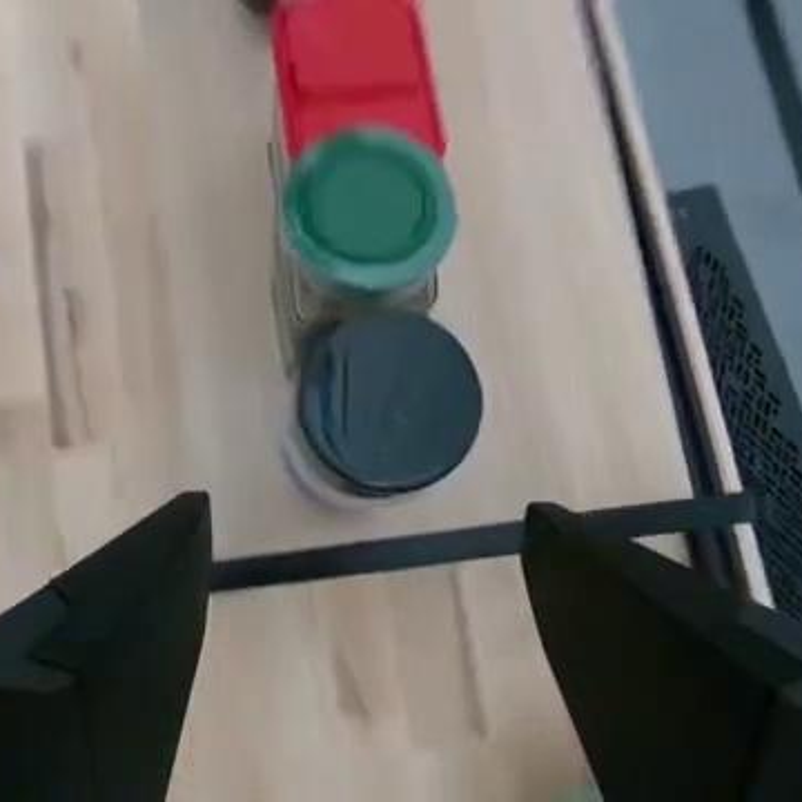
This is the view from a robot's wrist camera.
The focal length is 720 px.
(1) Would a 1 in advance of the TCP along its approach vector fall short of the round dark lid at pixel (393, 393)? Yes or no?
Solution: yes
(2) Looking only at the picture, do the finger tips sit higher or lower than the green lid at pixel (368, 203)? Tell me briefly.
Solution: In the picture, the finger tips appear lower than the green lid at pixel (368, 203).
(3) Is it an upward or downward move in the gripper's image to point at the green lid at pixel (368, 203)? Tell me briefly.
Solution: Up from the camera's view.
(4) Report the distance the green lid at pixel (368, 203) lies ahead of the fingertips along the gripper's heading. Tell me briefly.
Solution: 3.7 in ahead.
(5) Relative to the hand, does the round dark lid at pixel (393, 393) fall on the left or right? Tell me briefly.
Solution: Easy: right.
